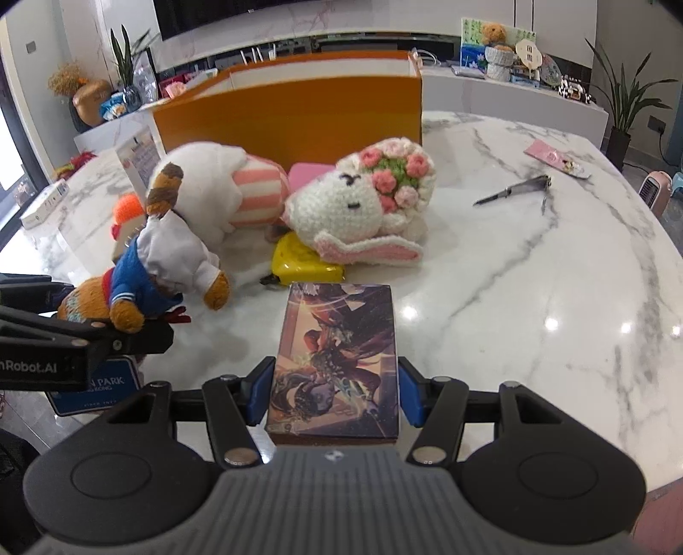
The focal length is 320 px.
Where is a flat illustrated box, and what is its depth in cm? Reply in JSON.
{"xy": [341, 324], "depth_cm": 13.7}
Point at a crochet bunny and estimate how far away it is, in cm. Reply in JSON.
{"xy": [368, 202], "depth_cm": 20.3}
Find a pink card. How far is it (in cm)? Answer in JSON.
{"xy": [555, 157], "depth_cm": 35.2}
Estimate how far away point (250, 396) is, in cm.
9.4
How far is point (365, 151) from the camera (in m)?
0.22
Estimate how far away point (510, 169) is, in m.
0.33
